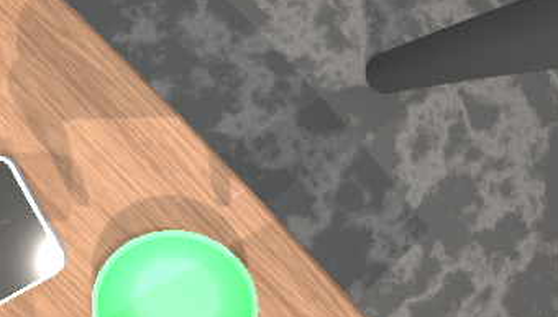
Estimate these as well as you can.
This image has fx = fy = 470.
[request] Depth estimate for pixel (x=84, y=220), please.
[reply] 0.235 m.
[request] Find the distance between pixel (x=84, y=220) and the bowl @ (x=174, y=307).
[reply] 0.069 m.
[request] How far from the camera would you say the bowl @ (x=174, y=307) is?
[reply] 0.242 m.
